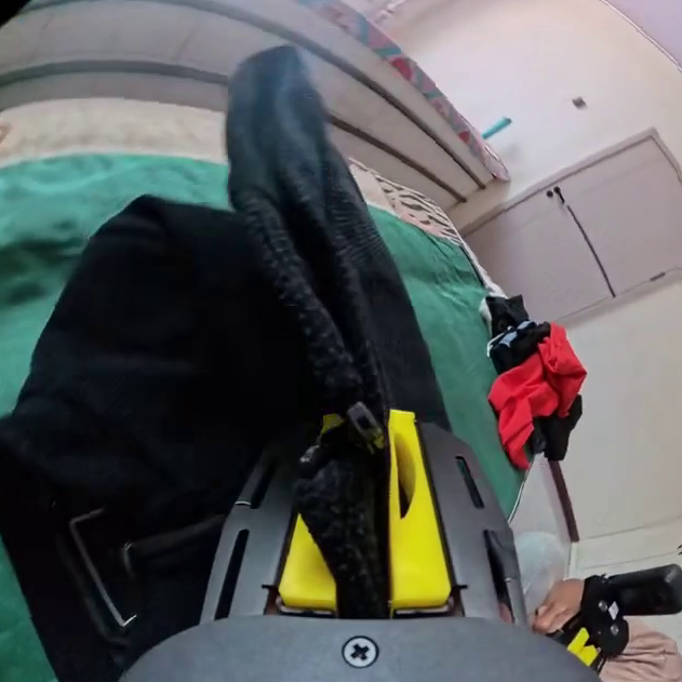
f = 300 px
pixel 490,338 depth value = 106.1 centimeters.
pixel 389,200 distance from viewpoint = 99.0 centimeters.
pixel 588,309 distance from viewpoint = 226.7 centimeters.
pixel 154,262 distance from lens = 25.8 centimeters.
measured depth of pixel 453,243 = 126.5 centimeters.
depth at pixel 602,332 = 217.7 centimeters.
